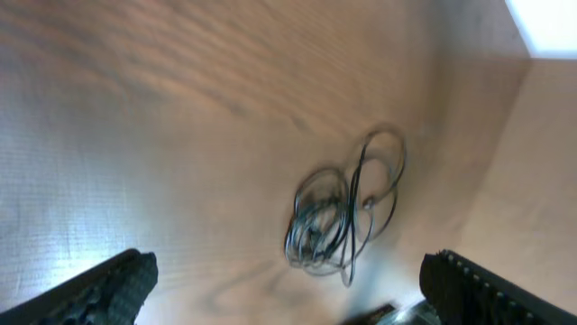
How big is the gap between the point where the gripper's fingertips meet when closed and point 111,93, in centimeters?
19.6

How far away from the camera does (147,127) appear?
0.779ft

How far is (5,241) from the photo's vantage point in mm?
201

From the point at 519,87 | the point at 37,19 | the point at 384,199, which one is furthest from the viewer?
the point at 519,87

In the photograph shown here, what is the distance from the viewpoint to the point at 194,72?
0.25 metres

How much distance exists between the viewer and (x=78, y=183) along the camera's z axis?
218 millimetres

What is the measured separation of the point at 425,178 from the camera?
24.69 inches

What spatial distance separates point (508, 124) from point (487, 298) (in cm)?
103.2

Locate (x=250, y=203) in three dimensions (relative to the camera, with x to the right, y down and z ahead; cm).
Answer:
(-4.6, 4.6, 33.3)

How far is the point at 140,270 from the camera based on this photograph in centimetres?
9.2

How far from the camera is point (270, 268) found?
1.285 ft

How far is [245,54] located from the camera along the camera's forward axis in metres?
0.27

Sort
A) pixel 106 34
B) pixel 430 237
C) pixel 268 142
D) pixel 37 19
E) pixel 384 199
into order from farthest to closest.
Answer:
1. pixel 430 237
2. pixel 384 199
3. pixel 268 142
4. pixel 106 34
5. pixel 37 19

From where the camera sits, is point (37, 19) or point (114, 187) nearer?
point (37, 19)

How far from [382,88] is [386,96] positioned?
0.055 feet

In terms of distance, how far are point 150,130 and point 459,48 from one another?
55.9 cm

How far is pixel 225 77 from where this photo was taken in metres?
0.27

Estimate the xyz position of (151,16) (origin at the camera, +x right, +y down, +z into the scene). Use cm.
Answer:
(-10.3, -10.8, 21.5)

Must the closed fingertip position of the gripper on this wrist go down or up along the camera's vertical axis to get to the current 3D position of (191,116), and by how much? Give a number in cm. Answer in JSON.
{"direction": "up", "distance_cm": 7.5}

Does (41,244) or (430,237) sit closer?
(41,244)

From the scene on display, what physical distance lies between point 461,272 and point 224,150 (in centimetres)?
24.2

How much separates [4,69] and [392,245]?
2.094 ft

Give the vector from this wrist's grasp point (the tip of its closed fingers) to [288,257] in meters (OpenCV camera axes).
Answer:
(-0.003, 0.098, 0.313)

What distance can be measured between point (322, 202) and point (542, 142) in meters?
0.79

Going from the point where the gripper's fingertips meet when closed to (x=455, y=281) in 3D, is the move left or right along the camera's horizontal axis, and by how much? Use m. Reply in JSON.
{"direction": "right", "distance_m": 0.048}

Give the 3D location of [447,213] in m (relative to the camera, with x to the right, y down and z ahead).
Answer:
(0.428, 0.138, 0.795)
